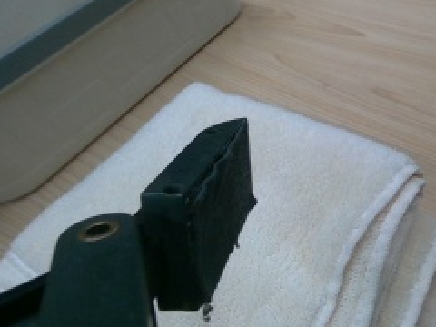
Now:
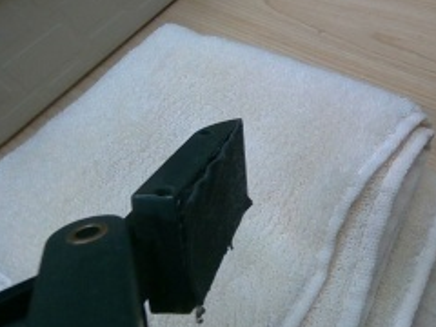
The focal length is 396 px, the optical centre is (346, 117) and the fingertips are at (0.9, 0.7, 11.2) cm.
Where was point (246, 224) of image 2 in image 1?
[266, 259]
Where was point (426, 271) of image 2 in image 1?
[419, 302]
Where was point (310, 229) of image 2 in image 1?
[322, 264]
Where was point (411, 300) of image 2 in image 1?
out of view
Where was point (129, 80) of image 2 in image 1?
[166, 134]
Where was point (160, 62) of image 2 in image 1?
[192, 118]
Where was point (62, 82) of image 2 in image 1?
[95, 130]
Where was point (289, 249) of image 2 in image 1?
[304, 282]
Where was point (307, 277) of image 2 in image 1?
[320, 306]
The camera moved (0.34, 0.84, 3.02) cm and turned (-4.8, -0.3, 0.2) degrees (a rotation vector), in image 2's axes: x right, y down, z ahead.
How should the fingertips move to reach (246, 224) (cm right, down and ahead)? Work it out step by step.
In image 1: (266, 259)
Lens distortion: small
Without the rotation = (266, 259) rotated by (4.8, 0.3, -0.2) degrees = (271, 223)
Parallax in x = 271 − 246 = 25 px
Pixels from centre = 271 − 346 = -75 px
Depth = (focal length × move right − pixels from centre × move ahead) ÷ parallax = (396 × 0.34 − (-75) × 3.02) ÷ 25 = (134.64 − (-226.5)) ÷ 25 = 361.14 ÷ 25 = 14.4 cm
Right of the camera = (x − centre x) × depth ÷ focal length = (246 − 346) × 14.4 ÷ 396 = -3.6 cm
Down from the camera = (y − centre y) × depth ÷ focal length = (224 − 117) × 14.4 ÷ 396 = 3.9 cm
Offset = (right, down, depth) − fingertips = (-3.6, 3.9, 14.4) − (0.9, 0.7, 11.2) = (-4.5, 3.2, 3.2) cm
Would the fingertips close on that exact spot? no
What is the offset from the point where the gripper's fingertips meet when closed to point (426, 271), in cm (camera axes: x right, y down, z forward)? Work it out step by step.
In image 1: (419, 302)
Lens distortion: small
Without the rotation = (419, 302) rotated by (4.8, 0.3, -0.2) degrees = (419, 263)
Parallax in y = 263 − 271 = -8 px, too small to triangulate
Estimated depth ≈ 14.0 cm
Right of the camera = (x − centre x) × depth ÷ focal length = (426 − 346) × 14.0 ÷ 396 = 2.8 cm
Down from the camera = (y − centre y) × depth ÷ focal length = (271 − 117) × 14.0 ÷ 396 = 5.4 cm
Offset = (right, down, depth) − fingertips = (2.8, 5.4, 14.0) − (0.9, 0.7, 11.2) = (1.9, 4.7, 2.8) cm
Would the fingertips close on that exact spot? no
